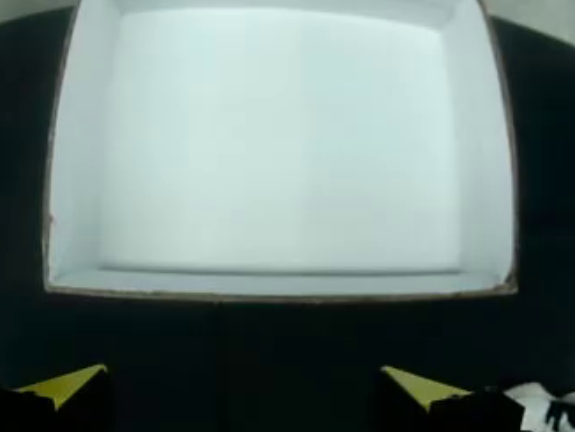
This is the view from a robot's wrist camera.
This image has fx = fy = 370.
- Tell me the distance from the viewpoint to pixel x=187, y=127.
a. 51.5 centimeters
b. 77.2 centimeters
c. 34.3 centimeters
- c
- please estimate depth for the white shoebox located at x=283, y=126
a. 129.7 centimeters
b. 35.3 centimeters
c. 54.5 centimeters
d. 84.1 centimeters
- b
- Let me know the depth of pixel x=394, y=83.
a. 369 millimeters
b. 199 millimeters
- a
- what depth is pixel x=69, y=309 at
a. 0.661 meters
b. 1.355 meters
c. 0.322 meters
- c
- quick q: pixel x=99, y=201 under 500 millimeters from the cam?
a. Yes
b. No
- a
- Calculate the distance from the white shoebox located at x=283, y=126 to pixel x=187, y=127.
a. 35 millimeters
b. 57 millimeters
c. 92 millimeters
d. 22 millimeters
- c
